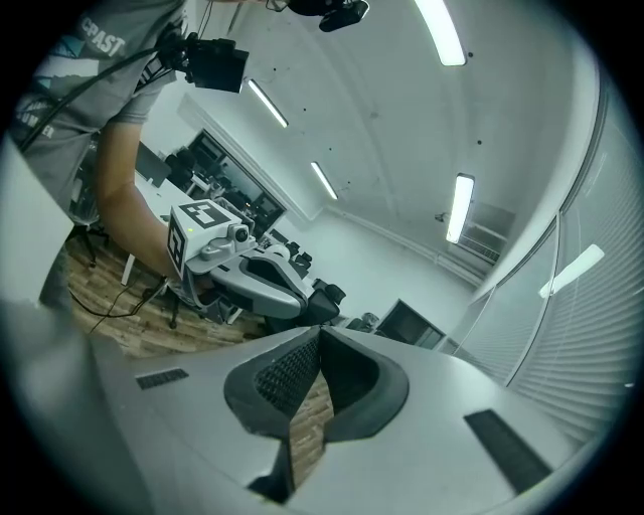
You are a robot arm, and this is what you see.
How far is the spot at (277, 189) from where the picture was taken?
4.42 meters.
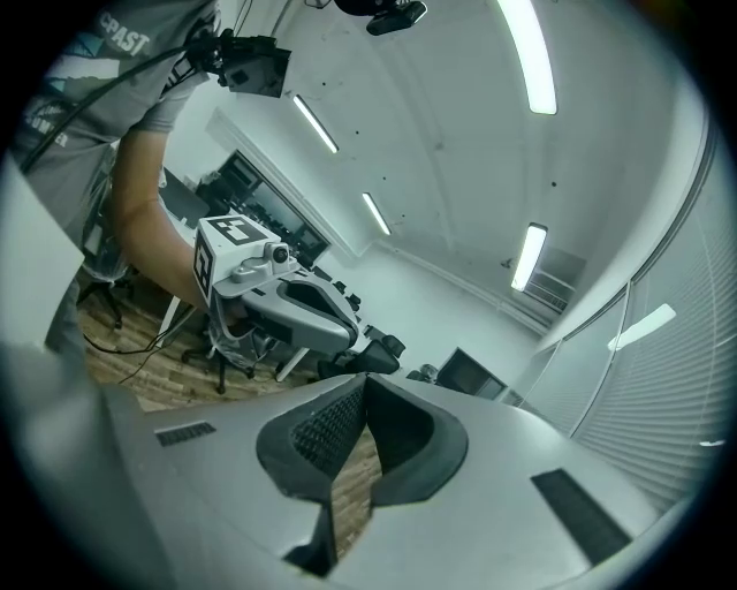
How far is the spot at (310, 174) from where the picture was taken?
3.72 meters.
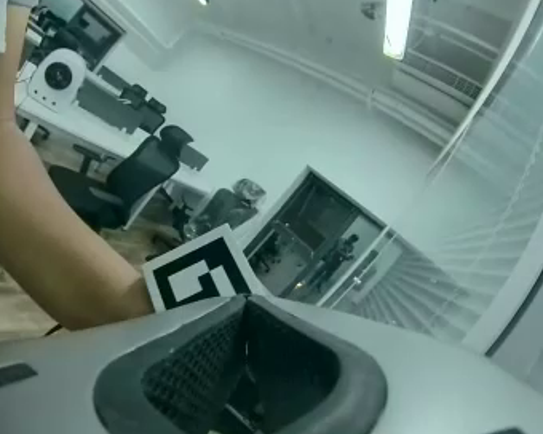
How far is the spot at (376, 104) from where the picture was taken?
3.04 meters.
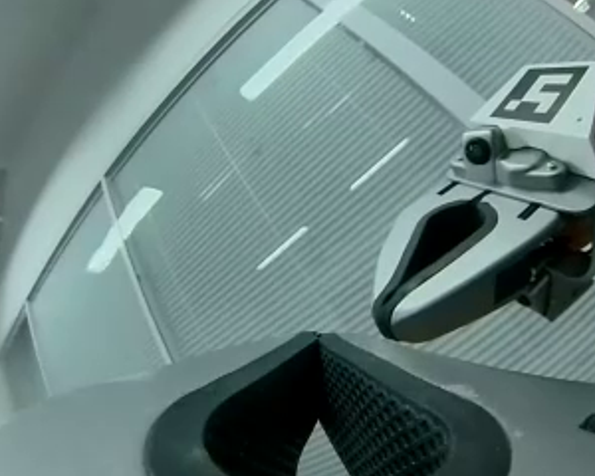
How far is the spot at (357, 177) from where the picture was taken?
0.84 meters.
